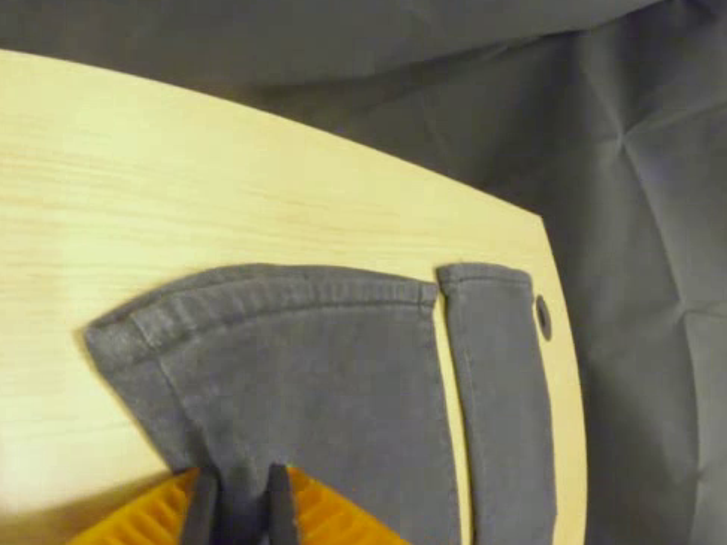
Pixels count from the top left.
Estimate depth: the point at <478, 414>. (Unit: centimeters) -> 39.1cm
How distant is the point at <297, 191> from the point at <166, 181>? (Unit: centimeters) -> 9.1cm
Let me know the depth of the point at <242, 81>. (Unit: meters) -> 1.060m
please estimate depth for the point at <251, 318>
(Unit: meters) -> 0.196m
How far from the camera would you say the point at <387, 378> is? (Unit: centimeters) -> 27.3cm
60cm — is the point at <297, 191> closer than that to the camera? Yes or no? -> Yes
